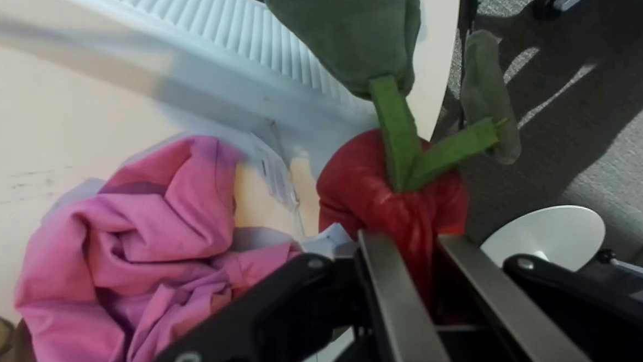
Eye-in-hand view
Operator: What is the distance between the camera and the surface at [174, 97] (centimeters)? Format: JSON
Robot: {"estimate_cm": 21.0}
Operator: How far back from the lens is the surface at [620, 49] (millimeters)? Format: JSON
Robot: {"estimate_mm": 1221}
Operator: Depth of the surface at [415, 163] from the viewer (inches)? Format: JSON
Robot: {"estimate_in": 5.3}
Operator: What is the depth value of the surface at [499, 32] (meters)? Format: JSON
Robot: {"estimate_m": 1.171}
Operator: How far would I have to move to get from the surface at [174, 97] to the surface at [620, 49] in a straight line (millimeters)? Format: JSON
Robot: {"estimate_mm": 1452}
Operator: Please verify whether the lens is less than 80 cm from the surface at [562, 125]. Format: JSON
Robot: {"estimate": false}
